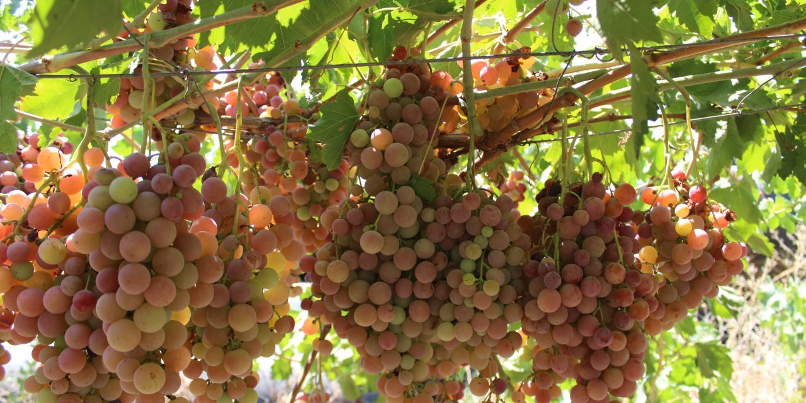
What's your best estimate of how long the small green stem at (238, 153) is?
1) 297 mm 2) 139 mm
2)
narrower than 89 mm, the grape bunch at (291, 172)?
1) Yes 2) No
2)
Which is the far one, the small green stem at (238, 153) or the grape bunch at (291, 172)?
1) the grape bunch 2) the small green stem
1)
